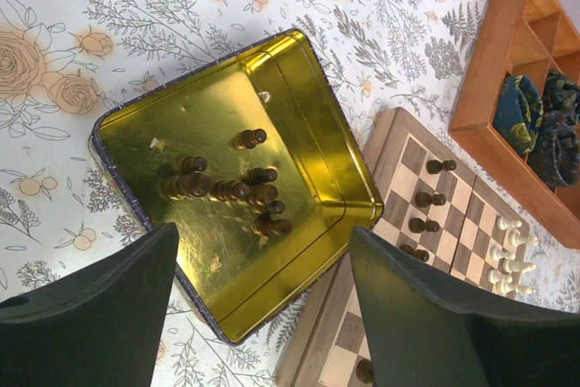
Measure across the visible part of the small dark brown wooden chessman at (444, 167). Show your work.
Actual span ~ 2.8 cm
Endpoints: (426, 167), (455, 167)
Span in pixels = 455 - 426 = 29 px
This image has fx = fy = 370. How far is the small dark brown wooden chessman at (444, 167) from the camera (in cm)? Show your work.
Depth = focal length * actual span / span in pixels = 370 * 2.8 / 29 = 35.7 cm
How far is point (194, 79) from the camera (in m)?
0.25
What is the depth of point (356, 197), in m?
0.32
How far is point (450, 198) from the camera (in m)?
0.40
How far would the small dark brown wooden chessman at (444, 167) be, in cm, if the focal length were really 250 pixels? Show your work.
Depth = focal length * actual span / span in pixels = 250 * 2.8 / 29 = 24.1 cm
